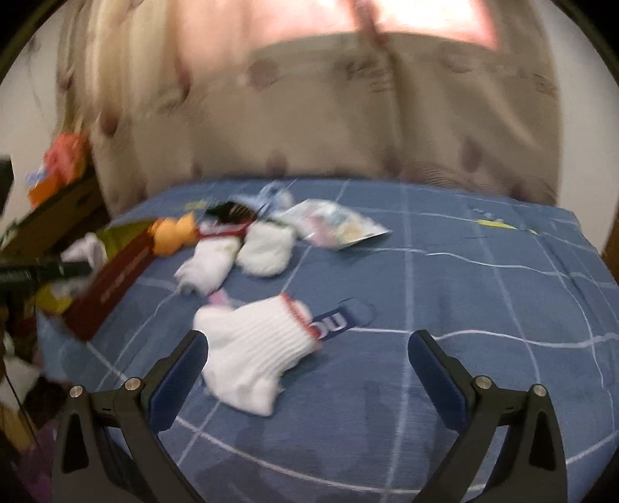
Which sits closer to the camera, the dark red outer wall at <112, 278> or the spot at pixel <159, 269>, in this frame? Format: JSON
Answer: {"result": "dark red outer wall at <112, 278>"}
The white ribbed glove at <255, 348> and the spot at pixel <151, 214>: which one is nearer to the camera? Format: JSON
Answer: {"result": "white ribbed glove at <255, 348>"}
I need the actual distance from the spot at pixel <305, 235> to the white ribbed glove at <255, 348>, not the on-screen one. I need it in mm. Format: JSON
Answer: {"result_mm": 191}
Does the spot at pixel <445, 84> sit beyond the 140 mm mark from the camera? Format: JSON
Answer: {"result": true}
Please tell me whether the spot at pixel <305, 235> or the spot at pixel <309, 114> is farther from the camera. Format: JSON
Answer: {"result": "spot at pixel <309, 114>"}
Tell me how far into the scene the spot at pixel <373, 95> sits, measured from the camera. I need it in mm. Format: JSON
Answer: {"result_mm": 376}
